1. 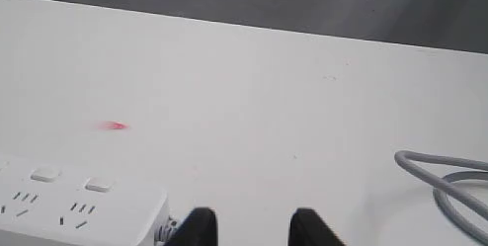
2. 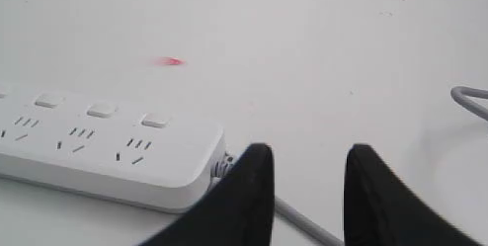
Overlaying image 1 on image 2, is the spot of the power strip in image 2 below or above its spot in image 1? Above
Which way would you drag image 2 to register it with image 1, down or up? Down
